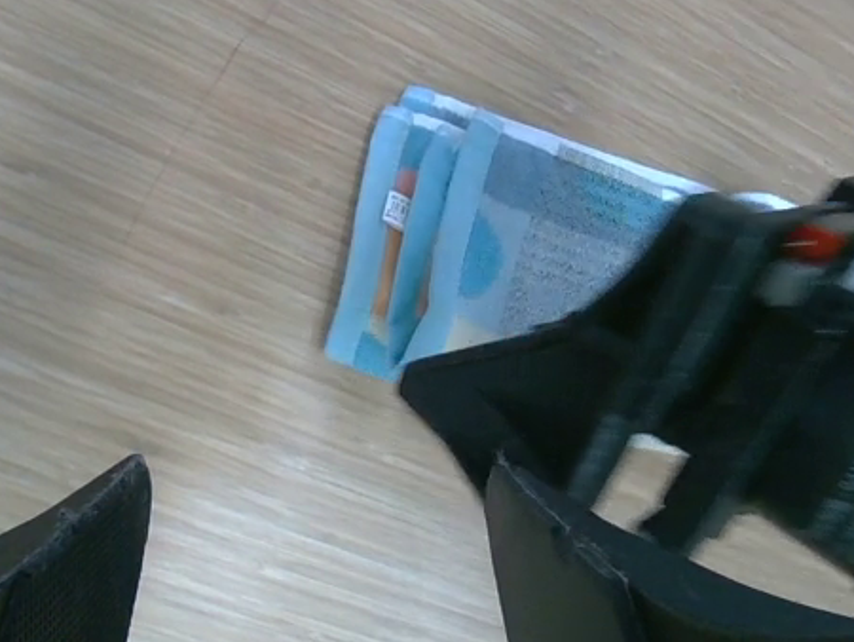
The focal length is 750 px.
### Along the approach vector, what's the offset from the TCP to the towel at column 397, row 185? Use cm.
I'd say 20.1 centimeters.

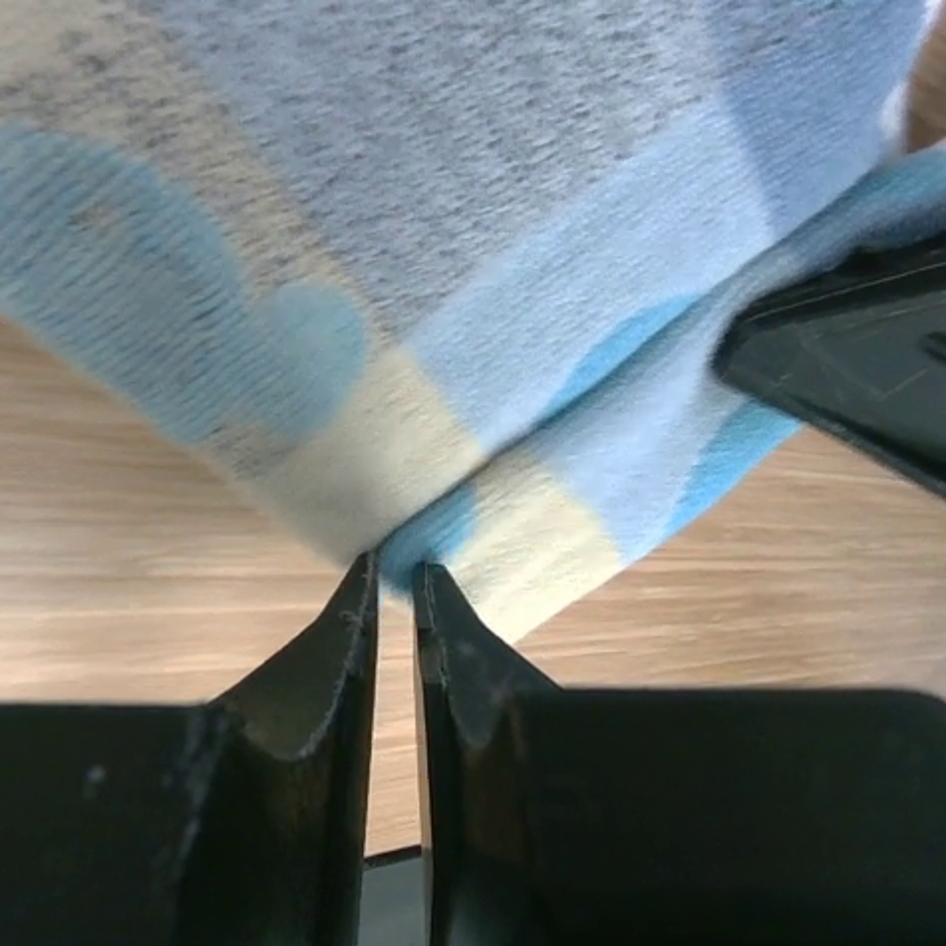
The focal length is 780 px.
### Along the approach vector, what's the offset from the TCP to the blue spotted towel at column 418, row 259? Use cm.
I'd say 1.6 centimeters.

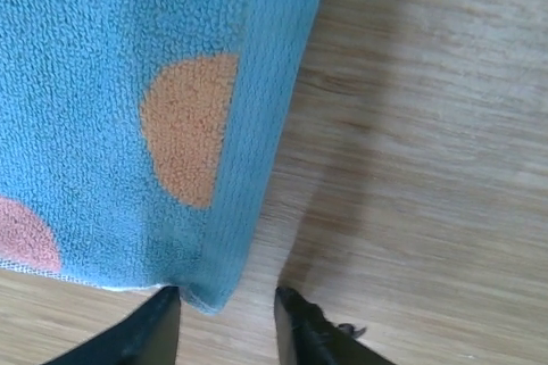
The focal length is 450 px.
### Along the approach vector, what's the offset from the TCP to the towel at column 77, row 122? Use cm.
I'd say 1.5 centimeters.

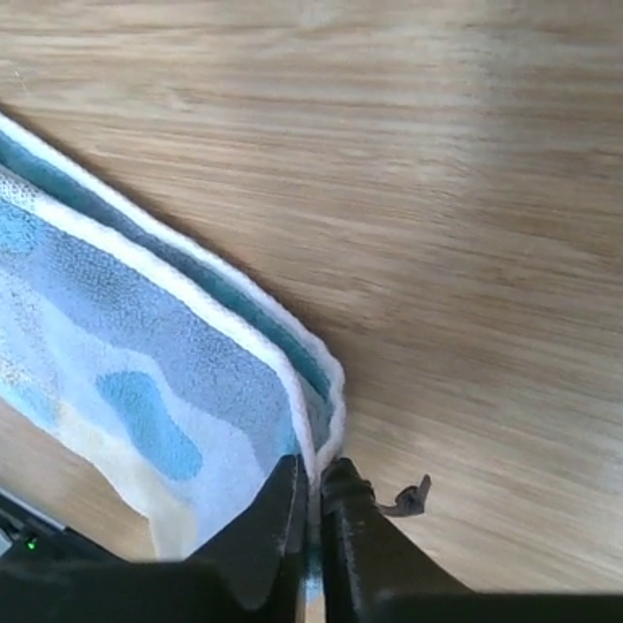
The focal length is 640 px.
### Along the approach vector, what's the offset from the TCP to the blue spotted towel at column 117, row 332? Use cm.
I'd say 5.0 centimeters.

